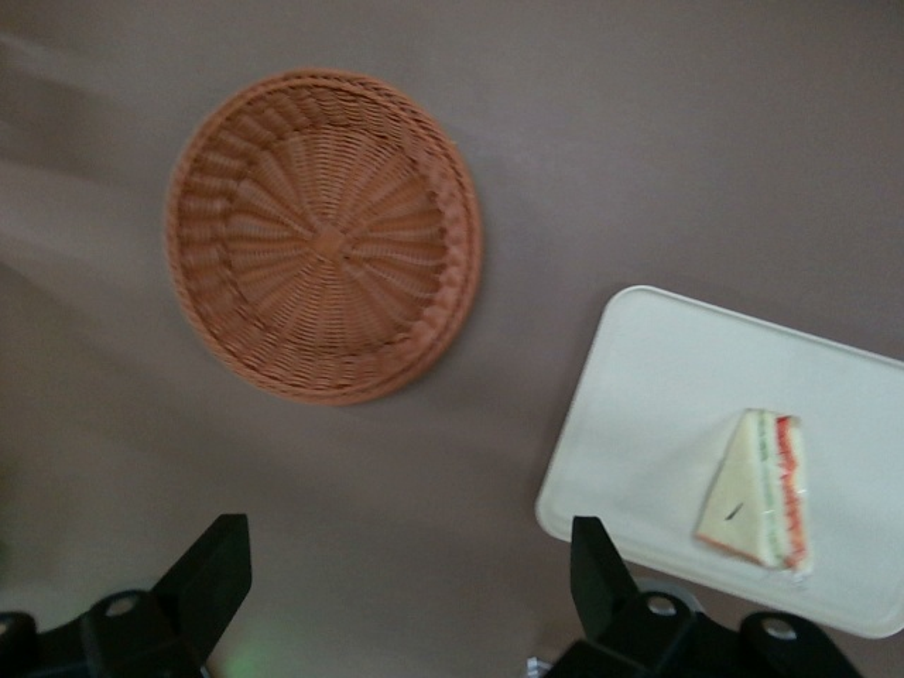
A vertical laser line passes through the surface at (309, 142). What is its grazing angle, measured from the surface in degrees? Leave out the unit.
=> 86
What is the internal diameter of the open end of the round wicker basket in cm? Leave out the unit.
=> 27.4
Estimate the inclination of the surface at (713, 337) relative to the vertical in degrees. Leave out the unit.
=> 90
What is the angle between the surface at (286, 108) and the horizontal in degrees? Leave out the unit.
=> 60
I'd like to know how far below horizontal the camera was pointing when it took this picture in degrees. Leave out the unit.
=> 79
